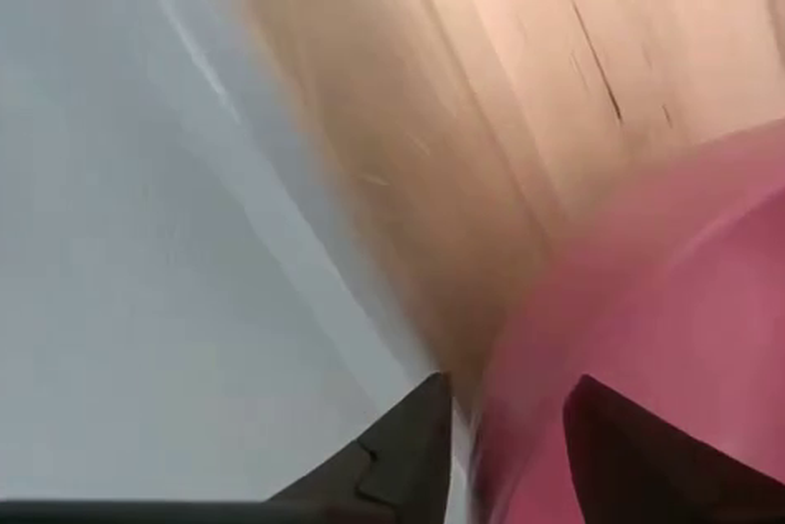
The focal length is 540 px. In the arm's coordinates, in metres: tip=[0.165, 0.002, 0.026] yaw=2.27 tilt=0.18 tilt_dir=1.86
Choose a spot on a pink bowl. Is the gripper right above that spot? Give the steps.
Pink bowl: pixel (752, 331)
Spot straight below the gripper: (471, 304)
Error right in the picture ≈ 0.073 m
Error up in the picture ≈ -0.004 m
Picture right, in the arm's axes = (cos(yaw), sin(yaw)) = (cos(2.27), sin(2.27)) = (-0.644, 0.765)
Picture up, in the arm's axes = (-sin(yaw), cos(yaw)) = (-0.765, -0.644)
Move = error right · picture right + error up · picture up = 0.073 · (-0.644, 0.765) + (-0.004) · (-0.765, -0.644) = (-0.044, 0.058) m
New position = tip + move = (0.165, 0.002) + (-0.044, 0.058) = (0.121, 0.060) m
Length of the move = √((-0.044)² + 0.058²) = 0.073 m
Lined up (within 0.02 m)? 0.073 ≥ 0.02, so no
